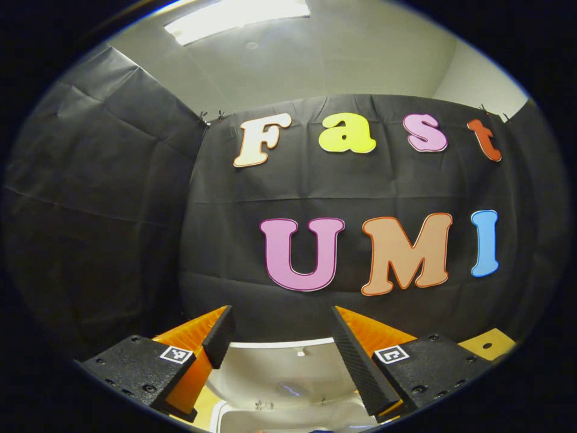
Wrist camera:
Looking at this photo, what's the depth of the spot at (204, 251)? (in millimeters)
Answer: About 725 millimeters.
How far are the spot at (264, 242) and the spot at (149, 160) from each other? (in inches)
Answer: About 23.0 inches.
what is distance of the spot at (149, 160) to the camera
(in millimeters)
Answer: About 568 millimeters.
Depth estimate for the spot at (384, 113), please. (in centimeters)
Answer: About 62.9 centimeters.
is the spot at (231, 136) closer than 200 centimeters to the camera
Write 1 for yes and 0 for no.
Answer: 1
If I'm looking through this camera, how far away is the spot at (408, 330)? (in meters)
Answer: About 0.420 meters.
